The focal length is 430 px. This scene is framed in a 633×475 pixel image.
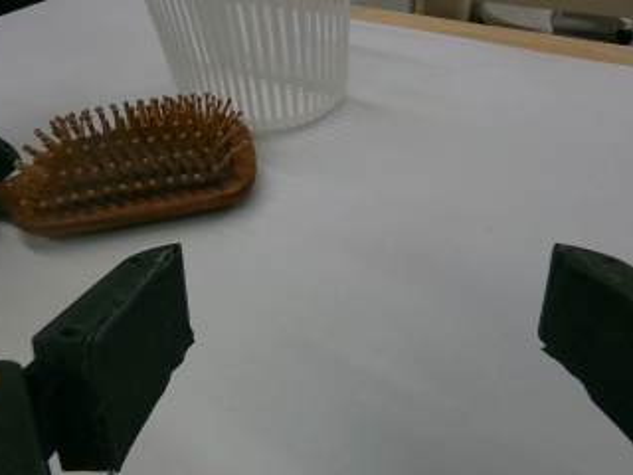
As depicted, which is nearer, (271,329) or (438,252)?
(271,329)

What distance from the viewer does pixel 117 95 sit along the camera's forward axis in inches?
13.51

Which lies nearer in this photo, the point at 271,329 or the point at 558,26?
the point at 271,329

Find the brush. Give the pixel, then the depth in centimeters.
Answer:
(133, 173), 23.1 centimeters

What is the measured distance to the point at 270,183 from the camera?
0.249 meters

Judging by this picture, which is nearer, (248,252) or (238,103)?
(248,252)

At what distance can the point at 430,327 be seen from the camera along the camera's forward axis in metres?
0.174

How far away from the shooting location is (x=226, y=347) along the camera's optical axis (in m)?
0.176

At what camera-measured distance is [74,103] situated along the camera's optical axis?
0.339m

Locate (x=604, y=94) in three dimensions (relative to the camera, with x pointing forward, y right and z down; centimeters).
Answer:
(29.2, 20.0, -10.0)

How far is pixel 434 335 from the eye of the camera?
0.564 ft

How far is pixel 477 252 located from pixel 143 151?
182 mm

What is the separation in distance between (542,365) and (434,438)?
5.2 cm

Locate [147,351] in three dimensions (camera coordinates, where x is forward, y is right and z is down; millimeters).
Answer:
(77, -30, 20)

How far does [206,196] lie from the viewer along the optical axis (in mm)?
227

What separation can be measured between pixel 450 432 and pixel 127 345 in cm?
11.7

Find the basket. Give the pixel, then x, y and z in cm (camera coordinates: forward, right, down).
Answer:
[254, 60], at (25.1, -3.6, -10.3)

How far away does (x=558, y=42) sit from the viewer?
403mm

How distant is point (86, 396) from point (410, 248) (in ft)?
0.537
